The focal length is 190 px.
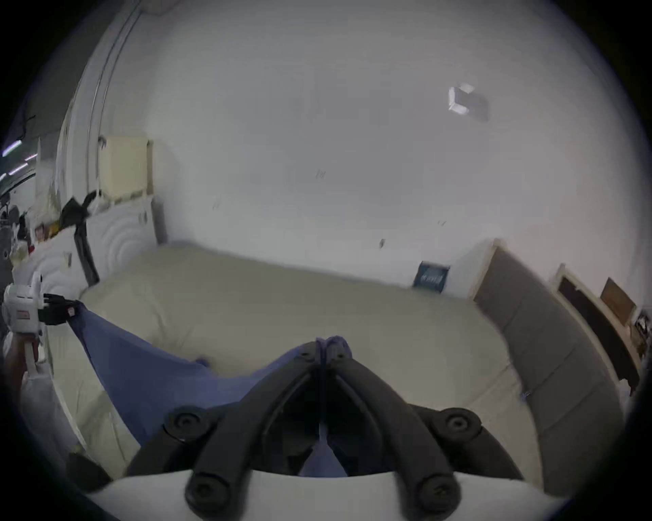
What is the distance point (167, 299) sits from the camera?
0.605 m

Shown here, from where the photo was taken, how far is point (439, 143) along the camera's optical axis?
663 millimetres

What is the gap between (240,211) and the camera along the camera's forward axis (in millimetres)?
1017

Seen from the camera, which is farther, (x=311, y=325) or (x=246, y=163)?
(x=246, y=163)

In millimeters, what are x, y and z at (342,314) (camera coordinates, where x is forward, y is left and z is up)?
(703, -62, -202)

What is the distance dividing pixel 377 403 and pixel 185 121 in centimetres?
157.6

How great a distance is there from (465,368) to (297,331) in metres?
0.573

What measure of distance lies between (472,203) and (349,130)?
0.674m

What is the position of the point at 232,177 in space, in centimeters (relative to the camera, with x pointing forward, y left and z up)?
(94.1, 52.8, 47.2)

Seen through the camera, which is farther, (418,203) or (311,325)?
(418,203)

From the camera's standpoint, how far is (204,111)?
78.6 cm

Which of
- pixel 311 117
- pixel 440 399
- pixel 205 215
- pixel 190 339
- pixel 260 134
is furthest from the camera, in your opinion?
pixel 205 215

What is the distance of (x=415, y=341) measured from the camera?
1.920 ft

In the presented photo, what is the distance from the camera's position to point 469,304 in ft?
2.571

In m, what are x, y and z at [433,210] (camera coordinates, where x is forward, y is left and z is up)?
(0.796, -0.501, 0.238)

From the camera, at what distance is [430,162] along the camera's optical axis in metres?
0.711

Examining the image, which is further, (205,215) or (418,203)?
(205,215)

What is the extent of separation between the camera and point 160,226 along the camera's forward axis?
3.889ft

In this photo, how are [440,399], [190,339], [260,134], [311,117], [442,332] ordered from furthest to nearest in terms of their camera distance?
[260,134] → [311,117] → [442,332] → [190,339] → [440,399]

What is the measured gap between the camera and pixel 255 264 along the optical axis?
99.4 cm

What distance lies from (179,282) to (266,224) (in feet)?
1.799

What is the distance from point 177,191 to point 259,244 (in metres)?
0.789

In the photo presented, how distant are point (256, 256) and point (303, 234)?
347mm
